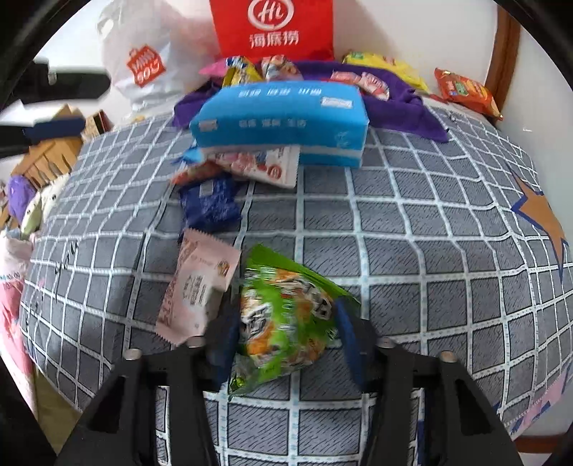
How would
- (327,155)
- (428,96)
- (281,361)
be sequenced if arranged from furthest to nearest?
1. (428,96)
2. (327,155)
3. (281,361)

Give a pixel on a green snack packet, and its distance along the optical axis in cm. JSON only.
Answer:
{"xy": [282, 318], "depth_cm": 9.6}

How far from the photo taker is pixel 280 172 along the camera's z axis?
171 millimetres

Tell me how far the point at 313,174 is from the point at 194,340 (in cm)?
16.2

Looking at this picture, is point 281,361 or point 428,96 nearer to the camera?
point 281,361

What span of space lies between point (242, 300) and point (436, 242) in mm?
147

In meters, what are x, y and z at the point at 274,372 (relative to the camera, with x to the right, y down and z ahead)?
(-0.008, 0.061, 0.092)

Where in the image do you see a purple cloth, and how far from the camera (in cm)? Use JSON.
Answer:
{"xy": [400, 107], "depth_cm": 20.0}

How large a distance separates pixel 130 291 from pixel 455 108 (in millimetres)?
605

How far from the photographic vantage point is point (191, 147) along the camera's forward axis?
0.750 ft

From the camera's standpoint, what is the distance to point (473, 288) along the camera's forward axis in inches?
4.78

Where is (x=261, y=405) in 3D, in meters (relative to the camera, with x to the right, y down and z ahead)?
(-0.017, 0.095, 0.104)

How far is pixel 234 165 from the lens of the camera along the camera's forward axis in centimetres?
17.7

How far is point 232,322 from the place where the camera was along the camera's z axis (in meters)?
0.09

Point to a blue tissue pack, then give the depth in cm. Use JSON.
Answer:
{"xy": [282, 118], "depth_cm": 15.5}

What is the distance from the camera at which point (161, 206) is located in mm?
182

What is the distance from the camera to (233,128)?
166 millimetres

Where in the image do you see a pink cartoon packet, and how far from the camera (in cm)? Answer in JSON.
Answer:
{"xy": [261, 165], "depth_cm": 17.4}

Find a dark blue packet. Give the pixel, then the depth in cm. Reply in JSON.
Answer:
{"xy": [211, 202], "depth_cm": 16.0}

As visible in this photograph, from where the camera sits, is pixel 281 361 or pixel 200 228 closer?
pixel 281 361

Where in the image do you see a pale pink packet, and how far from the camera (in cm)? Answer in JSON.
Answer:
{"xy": [197, 286], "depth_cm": 12.2}

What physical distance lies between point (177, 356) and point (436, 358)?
0.326 feet

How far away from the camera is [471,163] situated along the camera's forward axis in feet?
0.62
